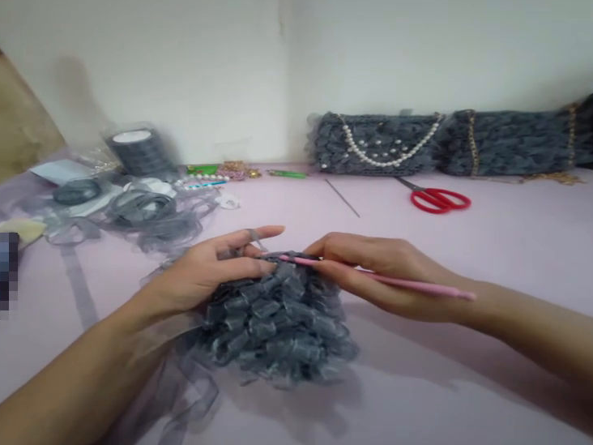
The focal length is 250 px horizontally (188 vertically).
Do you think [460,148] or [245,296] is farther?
[460,148]

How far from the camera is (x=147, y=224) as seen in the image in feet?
1.163

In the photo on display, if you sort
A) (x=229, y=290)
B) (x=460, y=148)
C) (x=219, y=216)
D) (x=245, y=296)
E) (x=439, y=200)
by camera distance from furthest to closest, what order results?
1. (x=460, y=148)
2. (x=439, y=200)
3. (x=219, y=216)
4. (x=229, y=290)
5. (x=245, y=296)

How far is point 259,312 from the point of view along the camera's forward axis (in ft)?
0.561

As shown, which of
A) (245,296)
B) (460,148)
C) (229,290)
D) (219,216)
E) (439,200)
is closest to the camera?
(245,296)

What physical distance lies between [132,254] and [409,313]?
349 mm

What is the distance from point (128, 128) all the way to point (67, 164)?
19.4 centimetres

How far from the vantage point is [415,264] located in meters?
0.187

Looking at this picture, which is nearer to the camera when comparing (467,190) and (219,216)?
(219,216)

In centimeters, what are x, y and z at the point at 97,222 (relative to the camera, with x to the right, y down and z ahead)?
(-33.6, 0.1, 37.7)

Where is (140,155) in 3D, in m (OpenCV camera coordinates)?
(-0.296, -0.168, 0.434)

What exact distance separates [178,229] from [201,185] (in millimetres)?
160

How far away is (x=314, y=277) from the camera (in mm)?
215

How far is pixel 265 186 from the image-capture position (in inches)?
19.45

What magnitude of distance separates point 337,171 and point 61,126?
57.7cm

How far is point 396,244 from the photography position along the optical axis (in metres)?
0.200

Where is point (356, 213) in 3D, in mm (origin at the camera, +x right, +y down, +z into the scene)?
(95, -21, 435)

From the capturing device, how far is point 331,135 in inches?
18.29

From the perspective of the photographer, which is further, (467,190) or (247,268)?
(467,190)

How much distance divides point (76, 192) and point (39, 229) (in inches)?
4.36

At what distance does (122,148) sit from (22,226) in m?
0.243

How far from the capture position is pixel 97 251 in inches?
13.16

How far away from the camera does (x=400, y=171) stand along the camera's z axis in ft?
1.711
